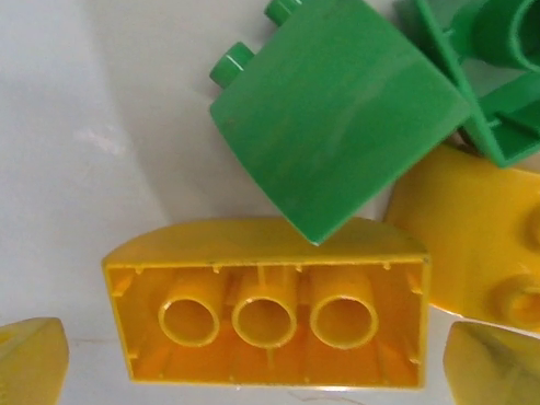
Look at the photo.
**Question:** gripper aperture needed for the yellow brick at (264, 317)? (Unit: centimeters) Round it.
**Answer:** about 4 centimeters

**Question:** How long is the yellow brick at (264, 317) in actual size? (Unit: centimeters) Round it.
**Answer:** about 6 centimeters

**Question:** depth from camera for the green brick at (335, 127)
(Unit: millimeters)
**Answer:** about 65 millimeters

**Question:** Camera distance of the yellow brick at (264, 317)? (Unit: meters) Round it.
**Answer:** about 0.09 meters

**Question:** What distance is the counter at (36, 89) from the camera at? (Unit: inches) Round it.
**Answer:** about 4 inches

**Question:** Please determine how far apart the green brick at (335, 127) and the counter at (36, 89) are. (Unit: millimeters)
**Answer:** about 73 millimeters

